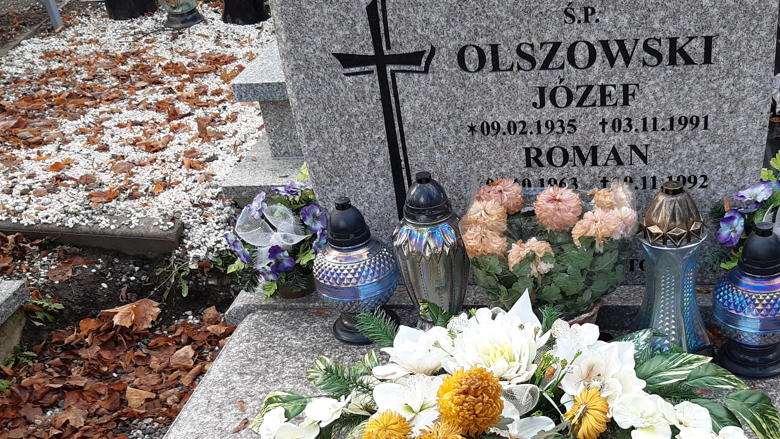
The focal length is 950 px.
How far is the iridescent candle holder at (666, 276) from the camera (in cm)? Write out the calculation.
Edges: (676, 181), (684, 351)
Real size ≈ 30.6 cm
Apparent size = √((684 - 676)² + (351 - 181)²) = 170 px
Distance = focal length × real size / apparent size = 950 × 30.6 / 170 = 171.0 cm
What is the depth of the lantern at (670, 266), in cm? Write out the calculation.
Edges: (669, 180), (677, 346)
Real size ≈ 29.9 cm
Apparent size = √((677 - 669)² + (346 - 180)²) = 166 px
Distance = focal length × real size / apparent size = 950 × 29.9 / 166 = 171.1 cm
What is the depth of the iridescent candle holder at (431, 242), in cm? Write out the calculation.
Edges: (418, 171), (453, 314)
Real size ≈ 26.0 cm
Apparent size = √((453 - 418)² + (314 - 171)²) = 147 px
Distance = focal length × real size / apparent size = 950 × 26.0 / 147 = 168.0 cm
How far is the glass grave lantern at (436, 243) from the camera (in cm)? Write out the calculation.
Edges: (417, 172), (452, 314)
Real size ≈ 25.9 cm
Apparent size = √((452 - 417)² + (314 - 172)²) = 146 px
Distance = focal length × real size / apparent size = 950 × 25.9 / 146 = 168.5 cm
